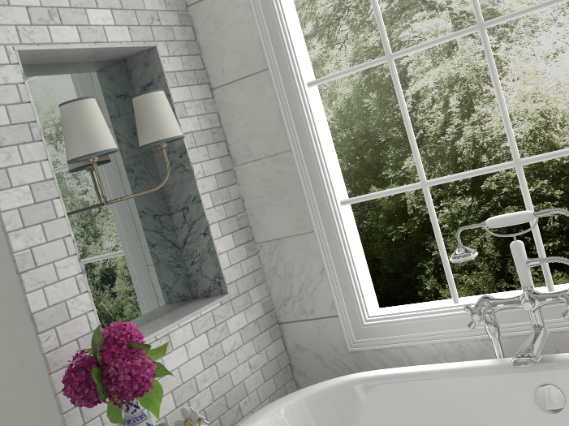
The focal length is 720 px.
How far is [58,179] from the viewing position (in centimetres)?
272

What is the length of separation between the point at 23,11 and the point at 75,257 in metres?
0.87

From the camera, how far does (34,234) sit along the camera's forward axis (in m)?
2.37

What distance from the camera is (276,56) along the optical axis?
9.95 feet

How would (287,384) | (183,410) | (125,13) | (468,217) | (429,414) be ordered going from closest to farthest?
(183,410) < (429,414) < (125,13) < (287,384) < (468,217)

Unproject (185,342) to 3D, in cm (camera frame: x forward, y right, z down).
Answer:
(283, -38, 50)

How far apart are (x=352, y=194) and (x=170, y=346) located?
6.22m

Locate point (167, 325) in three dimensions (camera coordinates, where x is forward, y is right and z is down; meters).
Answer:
(2.77, -0.44, 0.43)

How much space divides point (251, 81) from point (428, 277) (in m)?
5.85

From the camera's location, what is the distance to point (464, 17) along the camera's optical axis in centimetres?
760

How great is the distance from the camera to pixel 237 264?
10.4ft

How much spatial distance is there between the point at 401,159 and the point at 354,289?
5467mm

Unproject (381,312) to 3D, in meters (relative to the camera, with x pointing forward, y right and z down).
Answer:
(3.07, 0.42, 0.43)

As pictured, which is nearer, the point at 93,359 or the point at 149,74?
the point at 93,359

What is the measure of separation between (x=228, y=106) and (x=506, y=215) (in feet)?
4.44

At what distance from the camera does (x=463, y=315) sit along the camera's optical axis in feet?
9.31

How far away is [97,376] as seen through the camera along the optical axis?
7.01ft

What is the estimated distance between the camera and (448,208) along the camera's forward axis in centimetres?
818

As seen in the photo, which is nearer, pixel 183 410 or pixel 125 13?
pixel 183 410

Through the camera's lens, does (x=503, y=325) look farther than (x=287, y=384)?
No

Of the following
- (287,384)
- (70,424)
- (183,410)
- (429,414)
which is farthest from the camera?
(287,384)

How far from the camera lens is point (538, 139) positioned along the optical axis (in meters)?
7.47

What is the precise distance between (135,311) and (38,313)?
2.00 feet
